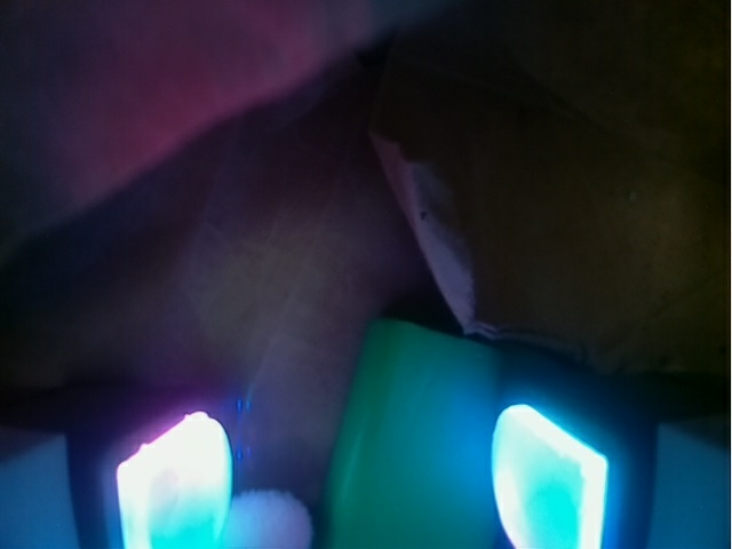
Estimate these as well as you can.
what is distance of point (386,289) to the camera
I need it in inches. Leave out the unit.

3.4

